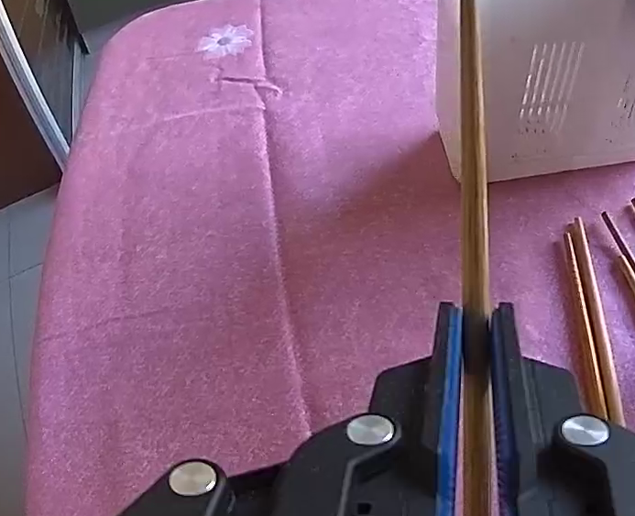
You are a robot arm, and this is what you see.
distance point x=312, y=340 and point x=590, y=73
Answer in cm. 17.9 cm.
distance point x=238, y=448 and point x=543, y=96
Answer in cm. 21.1 cm.
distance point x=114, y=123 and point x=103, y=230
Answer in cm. 9.0 cm.
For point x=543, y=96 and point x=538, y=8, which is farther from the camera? Point x=543, y=96.
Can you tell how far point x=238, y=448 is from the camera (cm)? 23.7 cm.
